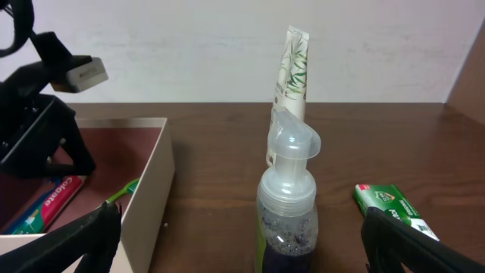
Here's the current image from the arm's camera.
<question>does the gripper need to shift right to line up with the toothpaste at pixel (41, 218)
Format: JSON</question>
<answer>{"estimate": false}</answer>
<question>does the gripper need to shift right to line up with the green box at pixel (384, 197)
Format: JSON</question>
<answer>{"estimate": true}</answer>
<question>How far past the fingertips, in the pointing direction, is the toothpaste at pixel (41, 218) in mm? Format: JSON</question>
<answer>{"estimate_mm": 144}</answer>
<question>Along the line the hand is pointing, how far ahead of the fingertips does the green box at pixel (384, 197) lie in mm? Format: JSON</question>
<answer>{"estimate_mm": 170}</answer>
